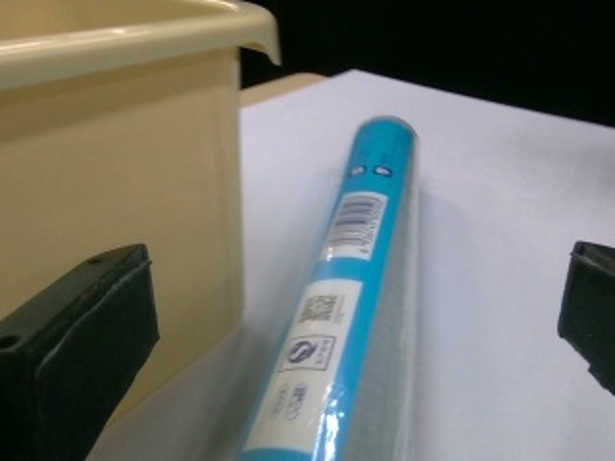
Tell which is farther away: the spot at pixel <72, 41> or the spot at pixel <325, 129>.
The spot at pixel <325, 129>

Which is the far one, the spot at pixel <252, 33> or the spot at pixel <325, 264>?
The spot at pixel <325, 264>

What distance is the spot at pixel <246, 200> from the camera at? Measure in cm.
33.6cm

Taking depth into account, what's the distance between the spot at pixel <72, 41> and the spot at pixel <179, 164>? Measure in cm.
5.5cm

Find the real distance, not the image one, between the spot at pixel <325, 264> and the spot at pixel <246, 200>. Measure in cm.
16.0cm

